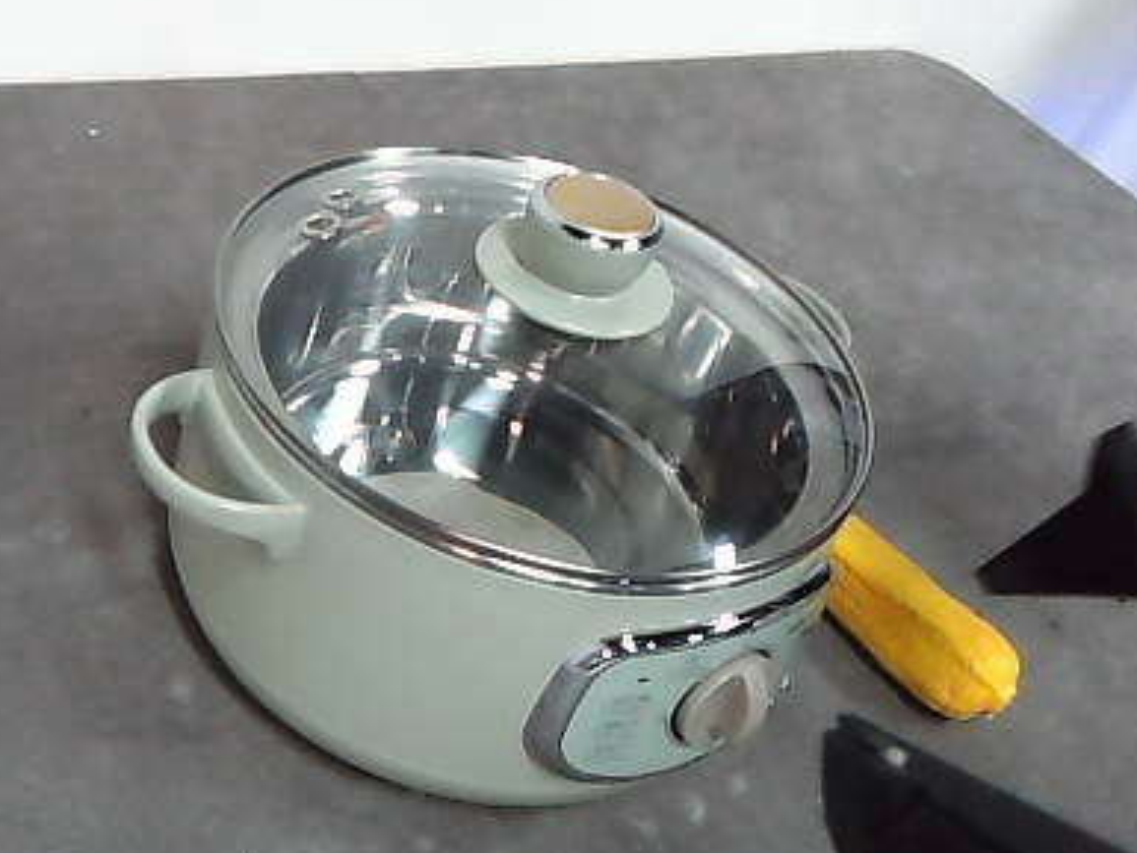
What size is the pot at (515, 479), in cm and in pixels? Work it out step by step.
Real span ~ 21.8 cm
Edges: (212, 325), (795, 637)
Span in pixels = sqrt((795 - 212)**2 + (637 - 325)**2) = 661 px
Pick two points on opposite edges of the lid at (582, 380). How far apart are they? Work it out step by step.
Real span ~ 23.8 cm
Edges: (219, 280), (868, 460)
Span in pixels = sqrt((868 - 219)**2 + (460 - 280)**2) = 673 px
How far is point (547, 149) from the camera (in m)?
0.87
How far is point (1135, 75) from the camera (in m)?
1.30
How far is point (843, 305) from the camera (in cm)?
80.2
